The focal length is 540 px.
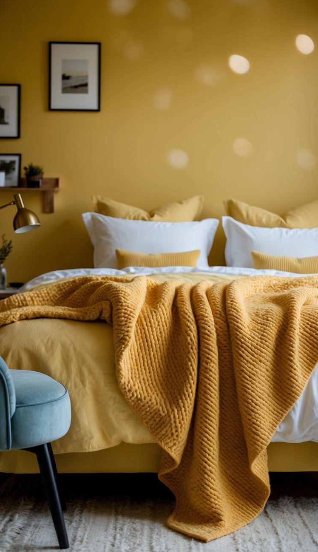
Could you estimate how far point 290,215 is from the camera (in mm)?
3581

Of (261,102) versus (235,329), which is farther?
(261,102)

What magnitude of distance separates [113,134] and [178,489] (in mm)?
2759

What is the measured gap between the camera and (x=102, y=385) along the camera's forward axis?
5.20ft

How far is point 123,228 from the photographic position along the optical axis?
11.0ft

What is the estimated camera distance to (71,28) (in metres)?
3.75

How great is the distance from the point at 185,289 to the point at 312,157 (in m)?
2.40

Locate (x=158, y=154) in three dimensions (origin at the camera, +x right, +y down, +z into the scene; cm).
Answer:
(0, -85, 382)

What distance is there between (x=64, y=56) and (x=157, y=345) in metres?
2.81

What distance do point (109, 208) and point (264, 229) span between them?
101 centimetres

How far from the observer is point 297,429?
1.56m

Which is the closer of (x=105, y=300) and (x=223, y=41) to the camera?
(x=105, y=300)

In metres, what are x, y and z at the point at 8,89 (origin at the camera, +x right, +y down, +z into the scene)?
(-1.04, -1.29, 3.76)

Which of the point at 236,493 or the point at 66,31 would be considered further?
the point at 66,31

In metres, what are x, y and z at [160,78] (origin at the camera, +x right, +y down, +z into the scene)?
(0.01, -1.37, 3.78)

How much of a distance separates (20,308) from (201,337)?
2.18ft

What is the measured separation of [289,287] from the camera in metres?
2.07

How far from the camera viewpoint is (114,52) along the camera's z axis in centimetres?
377

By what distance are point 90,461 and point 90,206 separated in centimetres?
243

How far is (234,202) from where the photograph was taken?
3.62 m

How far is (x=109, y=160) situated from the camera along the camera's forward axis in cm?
381
